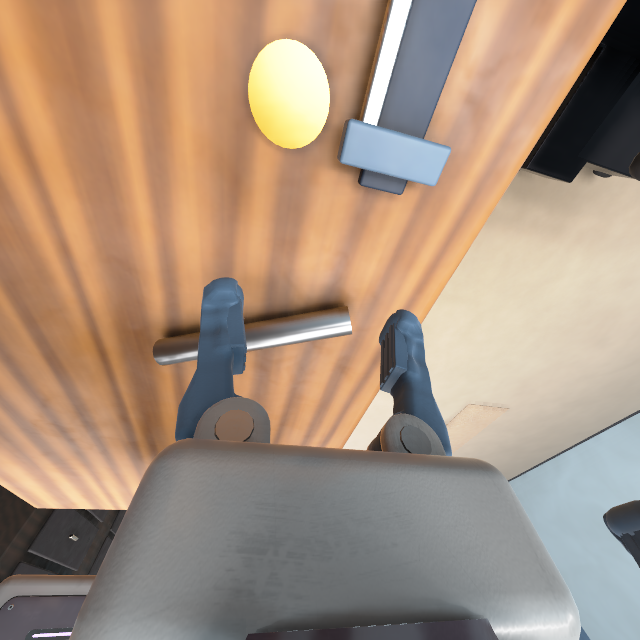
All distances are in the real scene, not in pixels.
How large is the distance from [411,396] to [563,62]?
196 mm

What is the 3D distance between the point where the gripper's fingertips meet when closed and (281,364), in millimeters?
162

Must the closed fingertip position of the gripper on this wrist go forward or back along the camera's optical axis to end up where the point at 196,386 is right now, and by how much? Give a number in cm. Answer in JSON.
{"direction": "back", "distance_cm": 5.4}

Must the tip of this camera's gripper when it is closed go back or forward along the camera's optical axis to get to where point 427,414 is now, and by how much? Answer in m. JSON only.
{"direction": "back", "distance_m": 0.043}

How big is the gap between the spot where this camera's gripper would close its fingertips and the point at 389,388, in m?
0.050

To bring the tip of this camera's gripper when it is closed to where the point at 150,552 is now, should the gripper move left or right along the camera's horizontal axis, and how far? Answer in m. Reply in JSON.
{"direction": "left", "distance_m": 0.020}

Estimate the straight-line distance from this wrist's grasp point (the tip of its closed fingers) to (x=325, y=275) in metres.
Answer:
0.087

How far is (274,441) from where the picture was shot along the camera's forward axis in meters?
0.380

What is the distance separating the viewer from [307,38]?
12.1cm

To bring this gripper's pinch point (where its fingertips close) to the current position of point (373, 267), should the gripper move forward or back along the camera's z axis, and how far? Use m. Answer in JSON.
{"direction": "forward", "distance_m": 0.078}

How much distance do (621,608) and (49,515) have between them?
392.3 centimetres

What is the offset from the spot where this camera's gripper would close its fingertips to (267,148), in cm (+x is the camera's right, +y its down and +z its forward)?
(-3.0, -10.0, 2.5)

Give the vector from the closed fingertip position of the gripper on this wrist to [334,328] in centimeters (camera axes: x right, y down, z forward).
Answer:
(1.4, 1.1, 8.4)

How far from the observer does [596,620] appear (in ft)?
6.572

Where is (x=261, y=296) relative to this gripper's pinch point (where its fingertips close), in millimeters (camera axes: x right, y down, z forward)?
(-50, -17, 91)

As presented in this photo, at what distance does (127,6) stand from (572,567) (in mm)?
3951

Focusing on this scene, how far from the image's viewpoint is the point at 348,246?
0.189 meters

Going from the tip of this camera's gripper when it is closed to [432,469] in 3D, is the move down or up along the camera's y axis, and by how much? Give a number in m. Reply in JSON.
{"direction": "down", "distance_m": 0.034}

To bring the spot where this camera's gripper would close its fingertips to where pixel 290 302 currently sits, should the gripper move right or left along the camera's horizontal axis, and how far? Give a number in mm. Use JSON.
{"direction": "left", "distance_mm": 25}

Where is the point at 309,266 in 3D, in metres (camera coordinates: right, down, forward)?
(-0.009, -0.043, 0.198)
